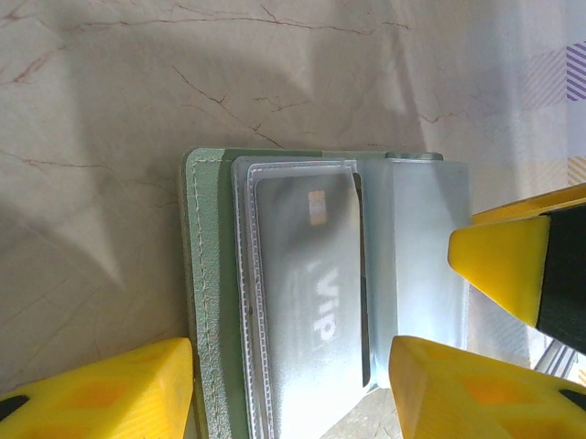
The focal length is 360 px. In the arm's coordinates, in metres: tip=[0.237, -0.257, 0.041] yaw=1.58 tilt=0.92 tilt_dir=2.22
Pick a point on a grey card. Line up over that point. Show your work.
Grey card: pixel (311, 265)
Spot straight below the gripper: (255, 345)
Gap right in the image ≈ 0.022 m
Gap up in the image ≈ 0.022 m
Image right, in the arm's axes = (cos(yaw), sin(yaw)) = (cos(1.58), sin(1.58)) = (-0.009, 1.000)
Image up, in the arm's axes = (-sin(yaw), cos(yaw)) = (-1.000, -0.009)
Move = gap right * image right + gap up * image up = 0.022 * (-0.009, 1.000) + 0.022 * (-1.000, -0.009) = (-0.022, 0.022) m
Target = tip + move = (0.237, -0.257) + (-0.022, 0.022) = (0.215, -0.235) m
Length of the move = sqrt((-0.022)^2 + 0.022^2) = 0.031 m
Lined up before the move (within 0.02 m)? 0.031 >= 0.02, so no
